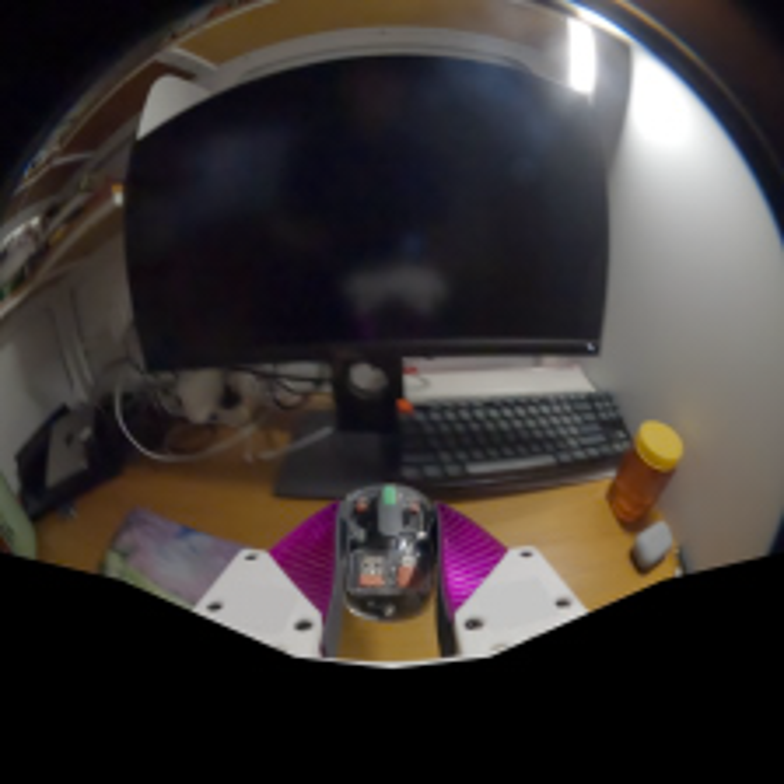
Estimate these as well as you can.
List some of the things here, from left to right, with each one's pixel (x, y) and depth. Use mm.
black computer monitor: [383, 208], 234 mm
black keyboard: [519, 442], 361 mm

